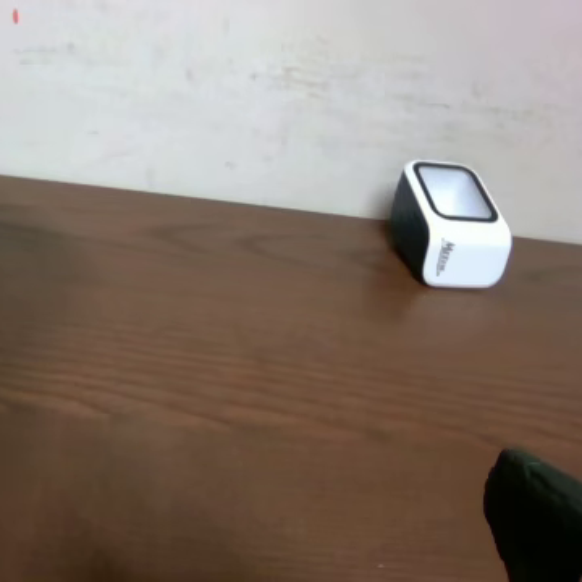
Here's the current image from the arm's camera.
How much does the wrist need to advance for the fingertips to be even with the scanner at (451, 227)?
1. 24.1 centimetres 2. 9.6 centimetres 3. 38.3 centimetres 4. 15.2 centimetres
3
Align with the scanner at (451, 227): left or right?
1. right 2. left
1
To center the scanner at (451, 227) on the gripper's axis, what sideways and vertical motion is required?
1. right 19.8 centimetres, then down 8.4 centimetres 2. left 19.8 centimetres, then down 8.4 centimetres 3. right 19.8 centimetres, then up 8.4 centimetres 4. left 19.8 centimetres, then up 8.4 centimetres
1
